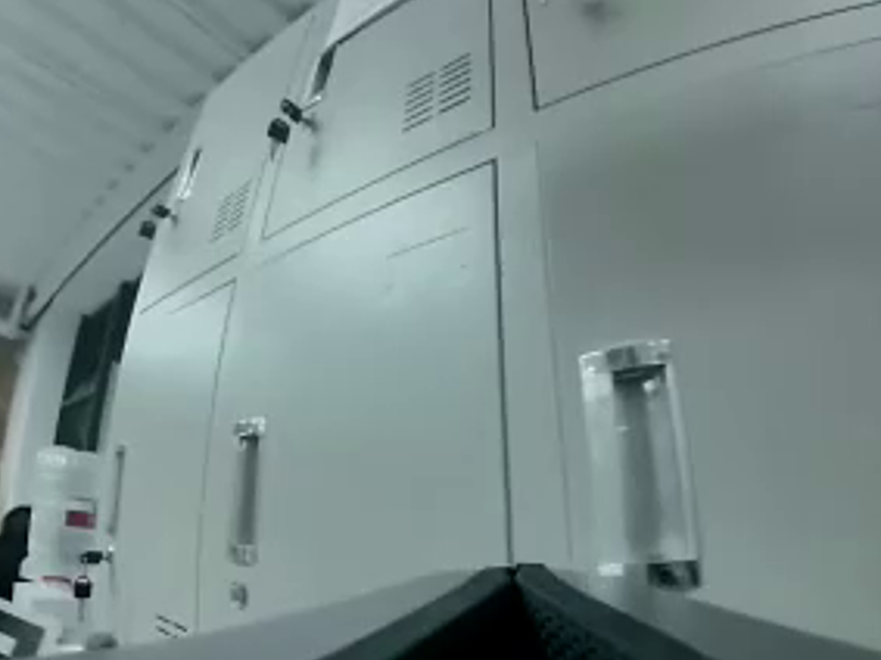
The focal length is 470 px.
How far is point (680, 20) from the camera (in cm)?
26.3
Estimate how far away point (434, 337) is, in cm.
27.4
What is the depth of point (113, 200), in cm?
221.4
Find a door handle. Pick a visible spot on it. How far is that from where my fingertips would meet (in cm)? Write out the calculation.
Where the fingertips would meet: pixel (482, 557), depth ≈ 10.7 cm
Door handle: pixel (639, 462), depth ≈ 19.8 cm
Ahead = object depth - fingertip depth = 19.8 - 10.7 = 9.1 cm
Right of the fingertips ≈ 6.3 cm
Down from the fingertips ≈ 0.2 cm
Straight-line distance = sqrt(ahead^2 + right^2 + down^2) = sqrt(9.1^2 + 6.3^2 + 0.2^2) = 11.1 cm
